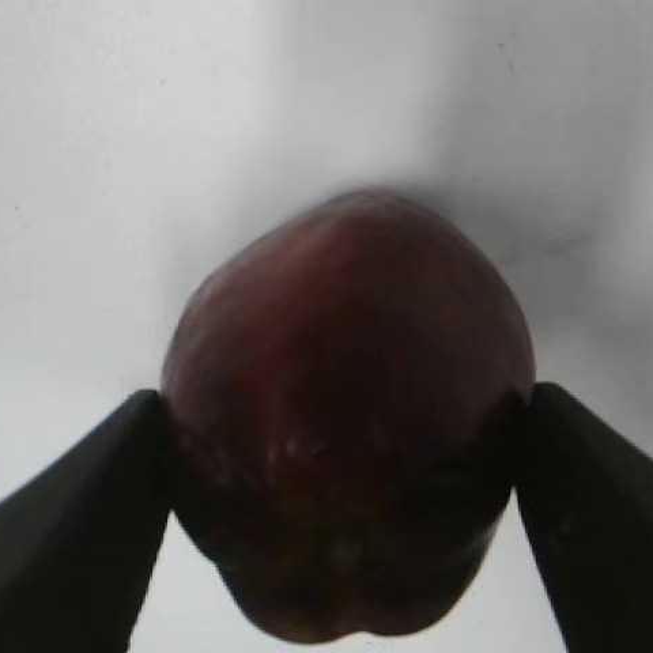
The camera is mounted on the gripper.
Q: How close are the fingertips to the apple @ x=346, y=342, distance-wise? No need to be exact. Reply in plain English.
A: The apple @ x=346, y=342 is located 0.03 m from the end effector's fingertips.
